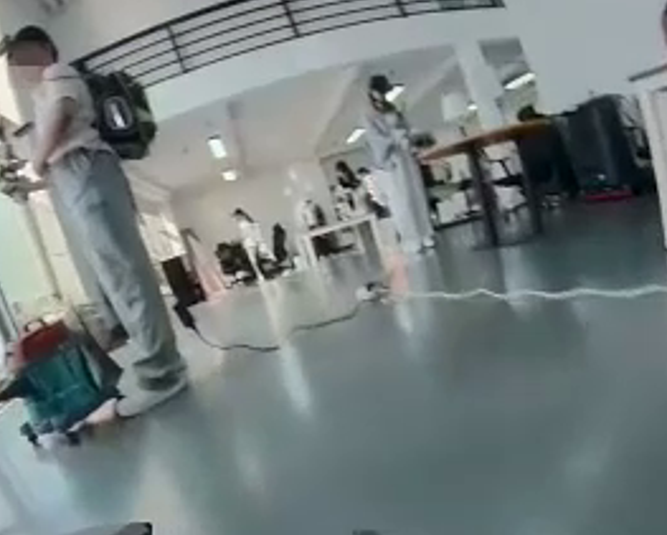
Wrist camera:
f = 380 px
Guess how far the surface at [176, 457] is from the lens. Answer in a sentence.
The distance between the lens and the surface at [176, 457] is 2.8 ft.
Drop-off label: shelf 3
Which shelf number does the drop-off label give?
The label gives shelf 3.
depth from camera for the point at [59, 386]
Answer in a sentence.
Seen from the camera, the point at [59, 386] lies at a depth of 3.7 ft.
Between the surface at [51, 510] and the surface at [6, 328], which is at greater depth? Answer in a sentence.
As for the surface at [51, 510] and the surface at [6, 328], the farther away is the surface at [6, 328].
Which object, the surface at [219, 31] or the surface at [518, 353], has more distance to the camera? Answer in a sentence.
In terms of distance to the camera, between the surface at [219, 31] and the surface at [518, 353] the larger belongs to the surface at [219, 31].
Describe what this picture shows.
A tilted, low view of a bright indoor room with a shiny grey floor, a cable running across it, tables, and several people standing or working.
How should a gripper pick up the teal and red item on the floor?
Gently, from the top.
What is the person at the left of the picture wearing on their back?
It is a dark backpack.
